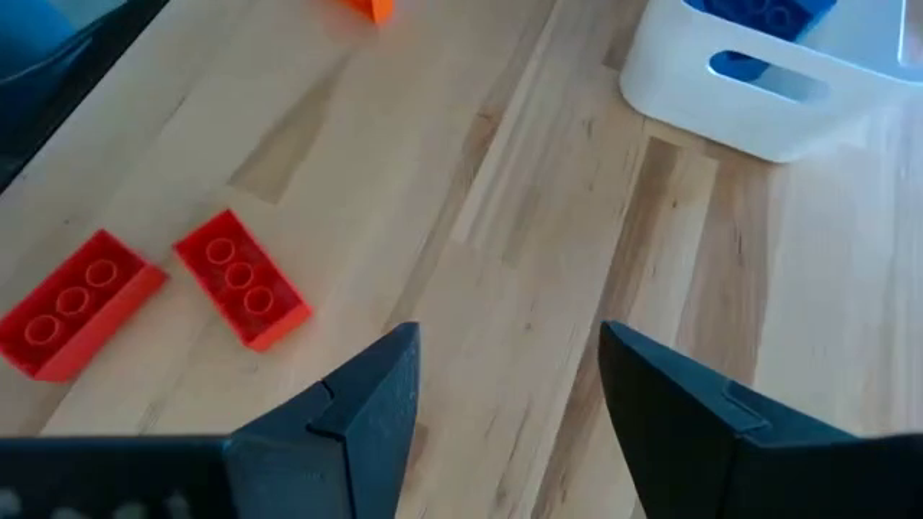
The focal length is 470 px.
If this photo were flipped vertically, which side would the white bin at (739, 113) be on, left or right?
right
Suppose the picture is shown in a mirror. Does the white bin at (739, 113) then appear on the left?
yes
